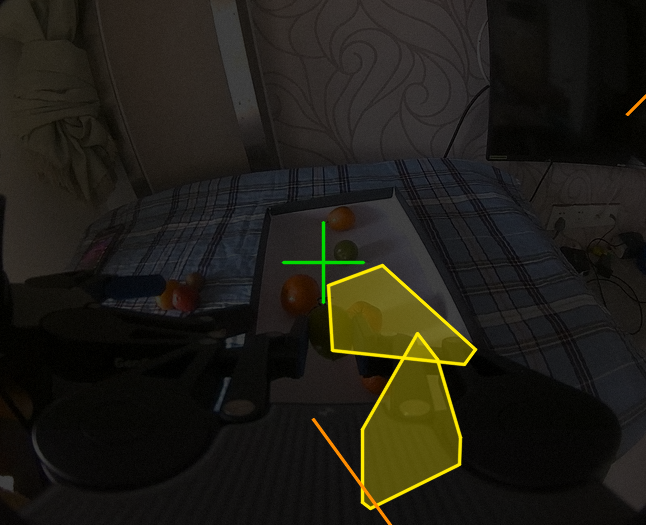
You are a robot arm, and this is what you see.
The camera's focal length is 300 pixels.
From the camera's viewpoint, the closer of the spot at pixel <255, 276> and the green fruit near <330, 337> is the green fruit near <330, 337>.
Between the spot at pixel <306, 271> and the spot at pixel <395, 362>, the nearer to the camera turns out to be the spot at pixel <395, 362>.
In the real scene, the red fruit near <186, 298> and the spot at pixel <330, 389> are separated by 0.187 metres, point to point.
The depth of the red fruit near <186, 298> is 0.301 metres.
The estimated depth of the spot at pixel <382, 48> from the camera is 0.496 metres.
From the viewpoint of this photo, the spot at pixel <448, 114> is 0.570 metres away.
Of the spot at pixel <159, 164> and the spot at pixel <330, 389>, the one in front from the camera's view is the spot at pixel <330, 389>.
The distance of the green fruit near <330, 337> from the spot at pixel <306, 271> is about 0.209 metres.
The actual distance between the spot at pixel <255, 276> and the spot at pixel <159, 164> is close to 0.522 metres.
